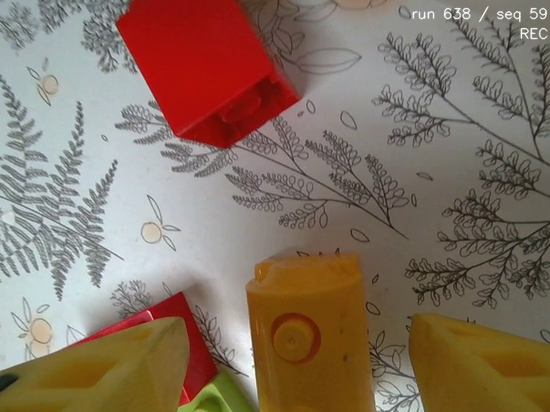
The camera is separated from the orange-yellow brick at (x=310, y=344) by 9 cm.
